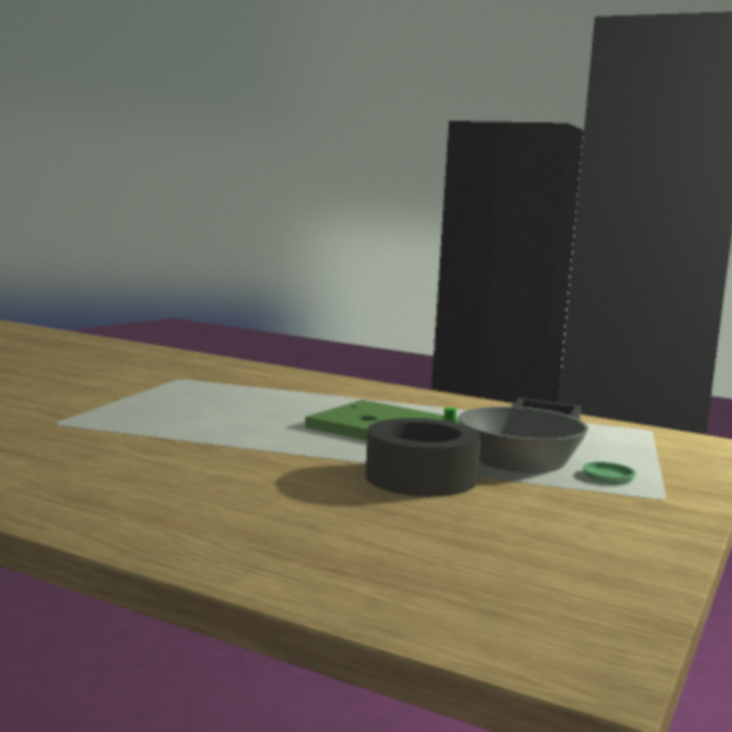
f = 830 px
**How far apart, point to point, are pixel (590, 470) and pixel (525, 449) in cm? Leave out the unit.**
8.8

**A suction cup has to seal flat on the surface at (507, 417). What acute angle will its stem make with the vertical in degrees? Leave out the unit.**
66

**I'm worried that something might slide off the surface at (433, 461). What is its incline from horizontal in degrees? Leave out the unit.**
90

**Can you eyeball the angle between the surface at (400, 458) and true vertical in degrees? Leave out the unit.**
0

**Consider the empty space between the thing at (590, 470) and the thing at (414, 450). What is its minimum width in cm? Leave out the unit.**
11.9

